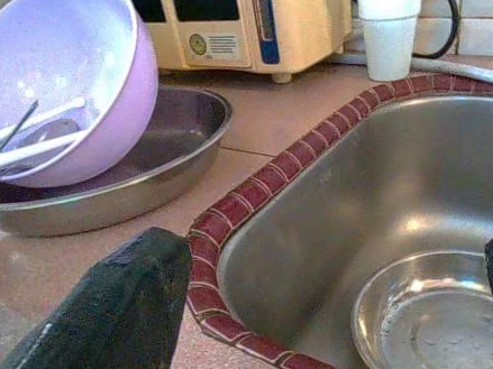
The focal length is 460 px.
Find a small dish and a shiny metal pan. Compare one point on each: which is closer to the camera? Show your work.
Small dish: at (439, 339), depth ≈ 34.5 cm
Shiny metal pan: at (113, 171), depth ≈ 29.5 cm
Comparison: 29.5 < 34.5
Closer: shiny metal pan
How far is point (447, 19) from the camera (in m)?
0.444
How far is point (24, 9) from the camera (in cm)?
30.7
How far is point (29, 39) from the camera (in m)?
0.313
